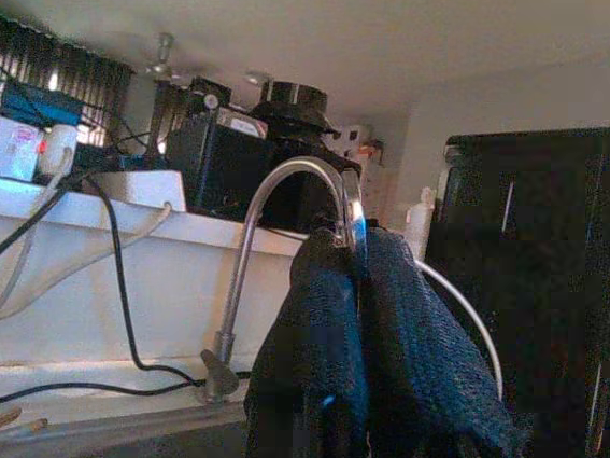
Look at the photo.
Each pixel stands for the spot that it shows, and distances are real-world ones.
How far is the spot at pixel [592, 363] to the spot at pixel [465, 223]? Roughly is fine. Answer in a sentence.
That's roughly 10 in.
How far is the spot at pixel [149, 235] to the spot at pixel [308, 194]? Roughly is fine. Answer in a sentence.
That's roughly 12 in.
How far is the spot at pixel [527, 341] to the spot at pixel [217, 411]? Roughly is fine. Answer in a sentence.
That's roughly 16 in.
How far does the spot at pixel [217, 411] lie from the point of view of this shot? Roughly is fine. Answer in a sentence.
I'd estimate 22 in.
